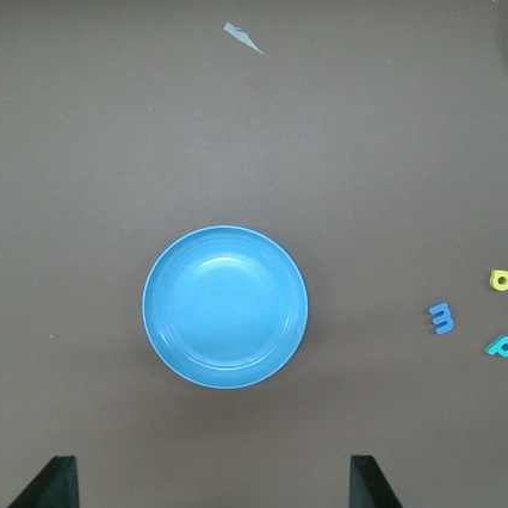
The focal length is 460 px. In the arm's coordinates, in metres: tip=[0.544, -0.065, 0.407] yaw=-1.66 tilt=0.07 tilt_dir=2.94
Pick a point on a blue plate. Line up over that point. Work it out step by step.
Blue plate: at (225, 305)
Where the gripper would land: (238, 290)
Offset right in the image ≈ -0.016 m
Offset up in the image ≈ -0.019 m
Image right, in the arm's axes = (cos(yaw), sin(yaw)) = (cos(-1.66), sin(-1.66)) = (-0.089, -0.996)
Image up, in the arm's axes = (-sin(yaw), cos(yaw)) = (0.996, -0.089)
Move = offset right · image right + offset up · image up = -0.016 · (-0.089, -0.996) + (-0.019) · (0.996, -0.089) = (-0.018, 0.018) m
Goal = tip + move = (0.544, -0.065) + (-0.018, 0.018) = (0.526, -0.047) m
Length of the move = √((-0.018)² + 0.018²) = 0.025 m
Lined up before the move (within 0.02 m)? 0.025 ≥ 0.02, so no
